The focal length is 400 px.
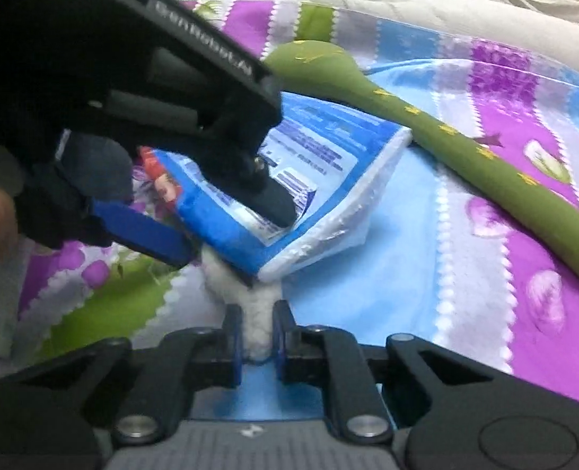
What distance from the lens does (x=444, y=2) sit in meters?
0.44

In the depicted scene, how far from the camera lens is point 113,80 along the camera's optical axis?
95 mm

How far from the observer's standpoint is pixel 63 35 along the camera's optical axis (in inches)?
3.03

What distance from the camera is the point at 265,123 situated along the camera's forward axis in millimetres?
128

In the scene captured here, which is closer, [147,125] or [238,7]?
[147,125]

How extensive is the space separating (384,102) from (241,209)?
0.20 meters

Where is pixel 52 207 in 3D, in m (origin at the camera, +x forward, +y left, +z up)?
(0.137, 0.094, 0.011)

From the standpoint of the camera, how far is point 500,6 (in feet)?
1.41

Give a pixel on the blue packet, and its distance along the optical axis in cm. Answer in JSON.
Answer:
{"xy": [300, 177], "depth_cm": 18.8}

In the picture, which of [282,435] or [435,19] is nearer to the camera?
[282,435]

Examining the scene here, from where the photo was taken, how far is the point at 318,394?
0.466ft

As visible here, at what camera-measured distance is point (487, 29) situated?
398 millimetres

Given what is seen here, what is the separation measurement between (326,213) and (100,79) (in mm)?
111

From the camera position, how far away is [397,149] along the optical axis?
18.6 cm

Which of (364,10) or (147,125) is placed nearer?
(147,125)

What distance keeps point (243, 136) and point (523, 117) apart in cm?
33.6

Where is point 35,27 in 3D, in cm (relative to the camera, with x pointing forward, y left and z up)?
(7.2, 6.1, 5.1)

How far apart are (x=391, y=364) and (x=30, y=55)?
12.5 centimetres
